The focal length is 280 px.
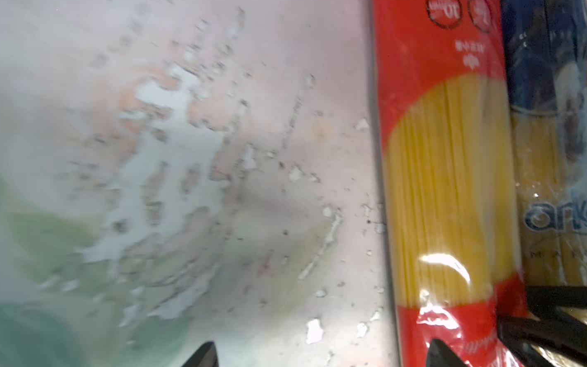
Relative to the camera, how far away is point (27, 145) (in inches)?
4.99

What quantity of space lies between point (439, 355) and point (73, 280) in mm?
144

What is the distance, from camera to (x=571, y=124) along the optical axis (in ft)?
0.483

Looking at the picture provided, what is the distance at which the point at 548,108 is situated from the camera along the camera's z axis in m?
0.148

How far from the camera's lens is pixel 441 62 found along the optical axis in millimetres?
139

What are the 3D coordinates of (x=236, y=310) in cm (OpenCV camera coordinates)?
(-2.7, 5.8, 13.9)

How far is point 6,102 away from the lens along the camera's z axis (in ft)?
0.414

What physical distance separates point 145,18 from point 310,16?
81 mm

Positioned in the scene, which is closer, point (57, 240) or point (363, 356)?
point (57, 240)

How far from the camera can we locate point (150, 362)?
130 mm

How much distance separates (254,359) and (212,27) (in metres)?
0.156

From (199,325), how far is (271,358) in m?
0.039

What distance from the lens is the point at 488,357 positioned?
13.6 cm

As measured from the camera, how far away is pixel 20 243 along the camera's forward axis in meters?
0.124

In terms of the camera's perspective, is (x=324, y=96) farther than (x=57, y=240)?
Yes

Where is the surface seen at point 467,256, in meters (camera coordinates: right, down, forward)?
(0.092, 0.036, 0.136)

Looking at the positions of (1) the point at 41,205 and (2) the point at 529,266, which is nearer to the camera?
(1) the point at 41,205

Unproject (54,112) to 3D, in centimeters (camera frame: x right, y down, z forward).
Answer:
(-10.0, -2.8, 12.9)

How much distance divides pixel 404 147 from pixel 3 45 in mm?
181

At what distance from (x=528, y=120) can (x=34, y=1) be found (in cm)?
25.1

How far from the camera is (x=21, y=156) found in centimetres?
12.6
